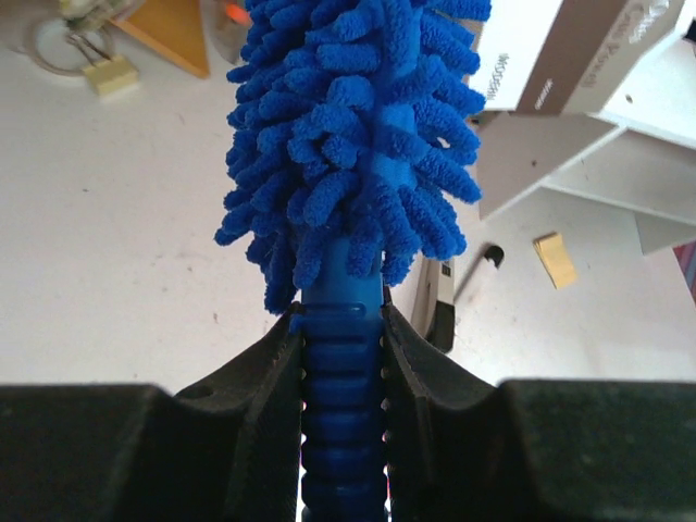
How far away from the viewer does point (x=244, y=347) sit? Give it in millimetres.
Depth: 473 mm.
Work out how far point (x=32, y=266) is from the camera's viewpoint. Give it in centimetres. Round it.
The depth is 43 cm.
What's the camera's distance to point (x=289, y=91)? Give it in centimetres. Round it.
Point (x=289, y=91) sits about 12 cm away.
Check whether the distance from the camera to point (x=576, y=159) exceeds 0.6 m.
no
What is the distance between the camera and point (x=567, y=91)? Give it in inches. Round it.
13 in, roughly.
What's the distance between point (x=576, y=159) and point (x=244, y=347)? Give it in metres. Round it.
That's roughly 0.43 m.
